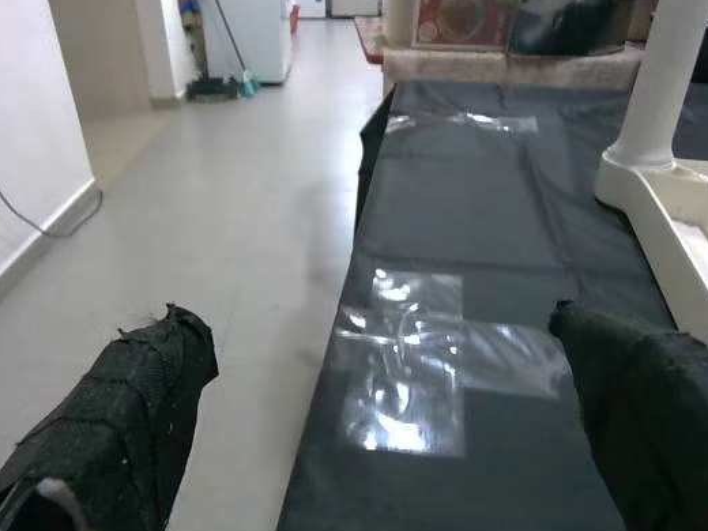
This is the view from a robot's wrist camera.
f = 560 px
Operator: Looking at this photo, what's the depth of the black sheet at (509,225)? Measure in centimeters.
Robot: About 42.5 cm.
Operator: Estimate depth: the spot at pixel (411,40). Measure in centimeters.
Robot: About 113.6 cm.
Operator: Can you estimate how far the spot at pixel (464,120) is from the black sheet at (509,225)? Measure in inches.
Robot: About 10.9 in.
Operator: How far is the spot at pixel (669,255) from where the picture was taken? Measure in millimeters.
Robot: About 350 mm.
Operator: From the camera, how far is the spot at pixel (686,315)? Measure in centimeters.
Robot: About 30.9 cm.
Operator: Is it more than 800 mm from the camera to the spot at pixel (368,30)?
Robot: Yes.
